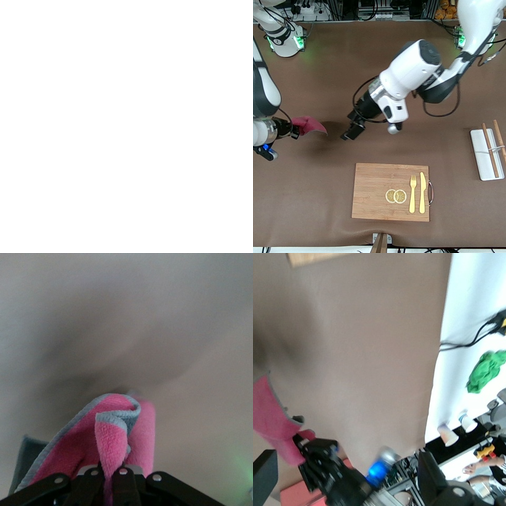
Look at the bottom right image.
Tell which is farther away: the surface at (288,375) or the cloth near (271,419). The farther one is the surface at (288,375).
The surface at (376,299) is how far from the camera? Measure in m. It's 0.512 meters away.
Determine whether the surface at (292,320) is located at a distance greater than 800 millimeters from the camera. No.
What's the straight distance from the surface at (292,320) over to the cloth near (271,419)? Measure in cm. Roughly 19.8 centimeters in a straight line.
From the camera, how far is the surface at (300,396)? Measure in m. 0.596 meters.
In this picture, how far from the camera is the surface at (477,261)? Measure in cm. Approximately 57.5 centimeters.
